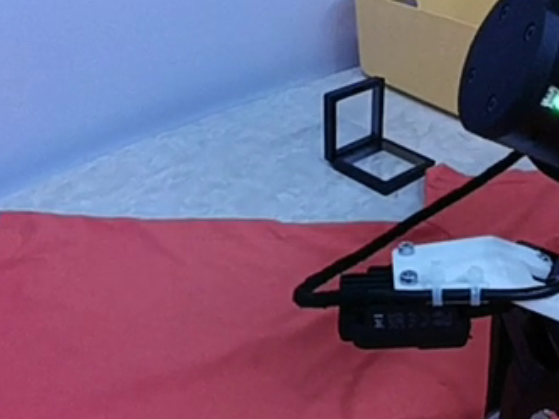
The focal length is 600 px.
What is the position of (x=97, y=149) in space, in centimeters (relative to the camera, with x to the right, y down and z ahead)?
(-20.3, -6.6, 64.3)

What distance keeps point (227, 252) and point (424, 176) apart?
205mm

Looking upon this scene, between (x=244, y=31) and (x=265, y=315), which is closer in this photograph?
(x=265, y=315)

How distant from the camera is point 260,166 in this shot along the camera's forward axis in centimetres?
57.4

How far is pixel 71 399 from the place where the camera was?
340 millimetres

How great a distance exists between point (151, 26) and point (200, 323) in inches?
14.50

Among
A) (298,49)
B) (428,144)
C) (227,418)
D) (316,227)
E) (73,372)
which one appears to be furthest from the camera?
(298,49)

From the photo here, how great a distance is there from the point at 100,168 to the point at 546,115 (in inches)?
19.71

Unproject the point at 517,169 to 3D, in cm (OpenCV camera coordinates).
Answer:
(22.6, -3.9, 53.7)

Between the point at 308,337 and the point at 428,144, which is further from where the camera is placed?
the point at 428,144

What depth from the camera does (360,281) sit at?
0.771ft

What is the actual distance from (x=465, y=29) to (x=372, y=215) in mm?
234

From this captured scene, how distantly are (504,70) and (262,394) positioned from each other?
0.764 ft

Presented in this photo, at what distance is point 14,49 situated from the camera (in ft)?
1.771

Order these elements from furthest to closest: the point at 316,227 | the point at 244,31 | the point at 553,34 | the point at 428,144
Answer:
the point at 244,31, the point at 428,144, the point at 316,227, the point at 553,34

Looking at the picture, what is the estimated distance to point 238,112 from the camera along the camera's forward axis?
0.684 m

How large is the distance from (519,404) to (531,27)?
153mm

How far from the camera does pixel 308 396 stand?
33.2 cm

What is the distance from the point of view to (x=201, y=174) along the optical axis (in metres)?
0.567

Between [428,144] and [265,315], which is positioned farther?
[428,144]

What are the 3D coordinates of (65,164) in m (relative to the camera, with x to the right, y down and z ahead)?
(-0.235, -0.049, 0.625)

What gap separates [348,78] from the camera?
759 mm

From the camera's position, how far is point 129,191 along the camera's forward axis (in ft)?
1.809
